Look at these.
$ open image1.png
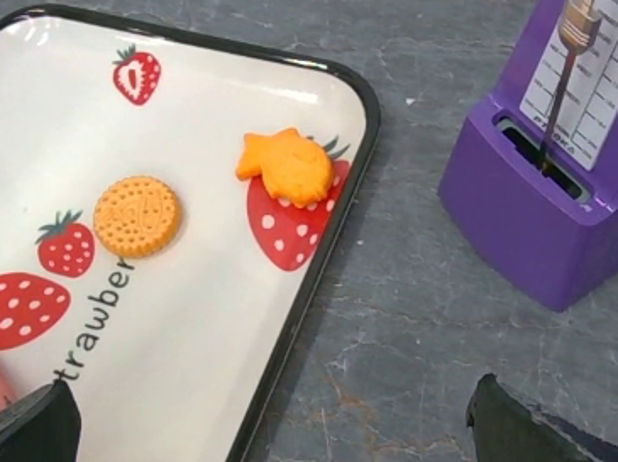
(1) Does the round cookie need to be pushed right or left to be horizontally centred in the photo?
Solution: right
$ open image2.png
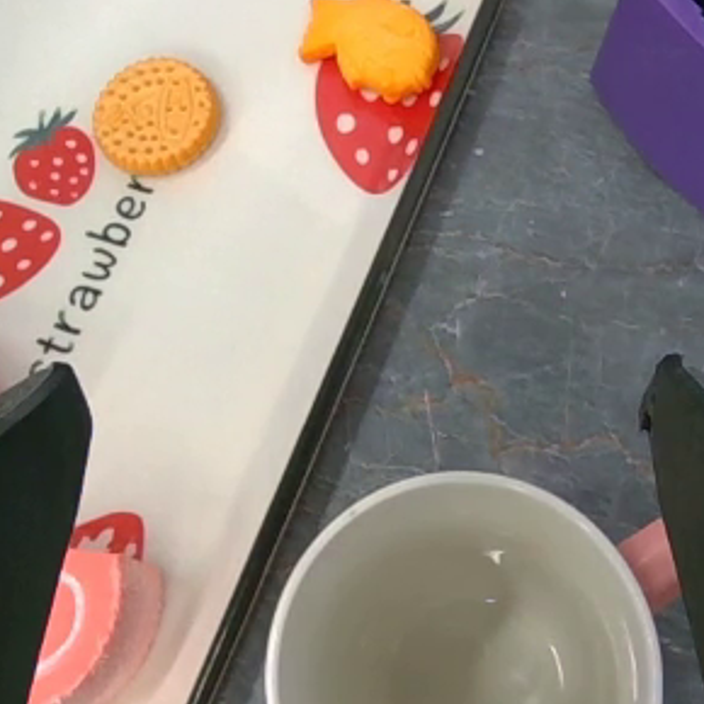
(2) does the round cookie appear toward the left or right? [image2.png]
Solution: left
